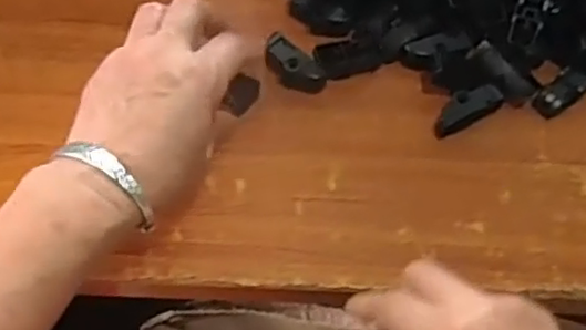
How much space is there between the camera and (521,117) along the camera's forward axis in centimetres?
49.1

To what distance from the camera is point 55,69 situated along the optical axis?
18.75 inches

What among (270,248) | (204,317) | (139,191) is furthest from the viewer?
(204,317)

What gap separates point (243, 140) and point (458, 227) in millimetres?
142

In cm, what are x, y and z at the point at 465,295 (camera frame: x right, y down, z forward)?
(8.3, 6.3, 35.9)

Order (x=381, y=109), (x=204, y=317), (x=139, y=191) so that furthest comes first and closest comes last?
(x=204, y=317), (x=381, y=109), (x=139, y=191)

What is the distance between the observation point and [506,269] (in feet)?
1.441

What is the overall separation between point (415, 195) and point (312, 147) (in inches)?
2.74

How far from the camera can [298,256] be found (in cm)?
43.4

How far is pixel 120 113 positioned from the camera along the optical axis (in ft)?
1.214

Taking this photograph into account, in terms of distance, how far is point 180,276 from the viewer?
0.418 meters

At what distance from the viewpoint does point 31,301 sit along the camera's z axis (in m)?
0.318

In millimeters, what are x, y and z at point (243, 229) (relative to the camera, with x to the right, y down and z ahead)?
(-30, 39, 437)

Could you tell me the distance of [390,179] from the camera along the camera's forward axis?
0.458 meters

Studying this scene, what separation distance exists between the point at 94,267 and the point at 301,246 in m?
0.122

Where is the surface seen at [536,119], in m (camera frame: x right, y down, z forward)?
(0.158, -0.030, 0.492)

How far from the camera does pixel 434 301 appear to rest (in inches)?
14.13

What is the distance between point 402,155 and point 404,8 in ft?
0.338

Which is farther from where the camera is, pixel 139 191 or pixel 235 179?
pixel 235 179

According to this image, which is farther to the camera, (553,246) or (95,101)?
(553,246)

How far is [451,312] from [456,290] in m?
0.018

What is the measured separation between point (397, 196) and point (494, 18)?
140 millimetres

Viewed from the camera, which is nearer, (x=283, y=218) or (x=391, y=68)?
(x=283, y=218)
